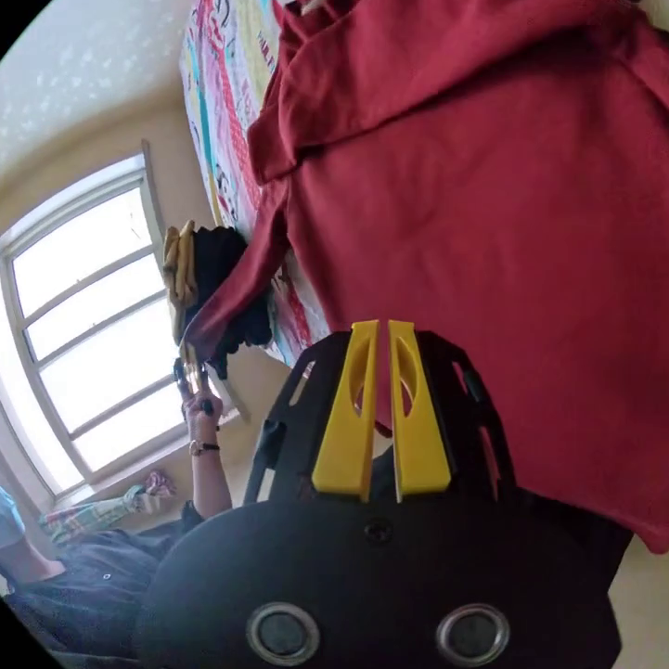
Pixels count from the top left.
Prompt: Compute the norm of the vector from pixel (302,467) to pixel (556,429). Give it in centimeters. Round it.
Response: Around 20 cm.

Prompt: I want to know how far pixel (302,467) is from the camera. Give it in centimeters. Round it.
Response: Depth: 7 cm.

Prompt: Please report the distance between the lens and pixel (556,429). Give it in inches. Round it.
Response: 6 in, roughly.

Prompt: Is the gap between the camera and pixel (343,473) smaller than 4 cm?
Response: no

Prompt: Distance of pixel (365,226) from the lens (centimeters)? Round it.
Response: It's roughly 26 cm from the lens.

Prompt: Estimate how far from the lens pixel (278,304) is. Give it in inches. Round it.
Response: Around 27 in.

